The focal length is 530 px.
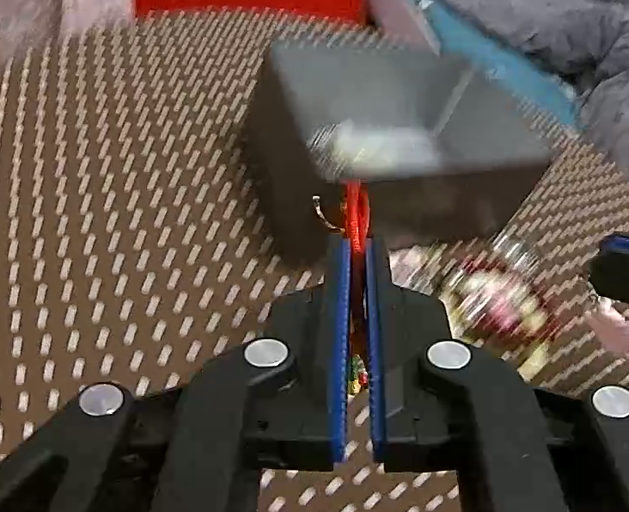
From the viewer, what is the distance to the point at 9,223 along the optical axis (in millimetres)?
212

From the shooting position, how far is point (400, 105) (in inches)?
9.60

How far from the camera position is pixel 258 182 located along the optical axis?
27.1 centimetres

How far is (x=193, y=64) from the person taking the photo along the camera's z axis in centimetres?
32.0

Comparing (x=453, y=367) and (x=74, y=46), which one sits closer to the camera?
(x=453, y=367)

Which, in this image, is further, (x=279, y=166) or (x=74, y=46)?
(x=74, y=46)

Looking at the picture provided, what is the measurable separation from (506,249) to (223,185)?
16.6 centimetres

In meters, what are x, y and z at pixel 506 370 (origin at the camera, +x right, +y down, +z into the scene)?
(0.029, 0.019, 0.078)

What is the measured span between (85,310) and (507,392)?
17.8 cm

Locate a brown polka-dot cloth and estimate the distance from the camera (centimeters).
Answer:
(11,276), 20.0 centimeters

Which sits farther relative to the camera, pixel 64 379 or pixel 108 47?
pixel 108 47

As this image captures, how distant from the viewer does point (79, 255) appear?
8.55 inches

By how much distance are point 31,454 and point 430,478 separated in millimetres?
175

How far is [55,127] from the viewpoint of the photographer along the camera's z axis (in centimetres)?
25.1

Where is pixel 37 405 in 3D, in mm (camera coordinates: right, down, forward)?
(-101, 61, 174)

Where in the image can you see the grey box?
(398,138)

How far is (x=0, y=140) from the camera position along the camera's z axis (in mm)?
234

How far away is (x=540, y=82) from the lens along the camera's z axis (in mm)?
1112

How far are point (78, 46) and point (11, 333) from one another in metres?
0.197
